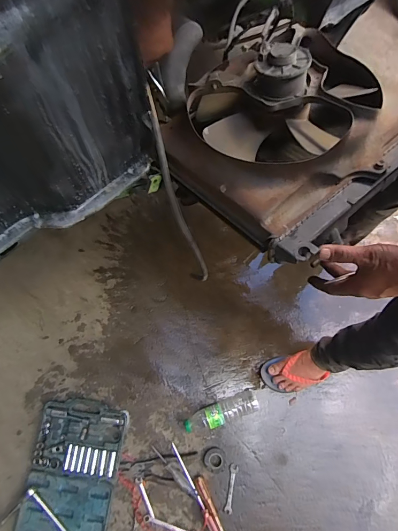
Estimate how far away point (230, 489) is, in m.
0.969
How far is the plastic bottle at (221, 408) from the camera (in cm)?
99.9
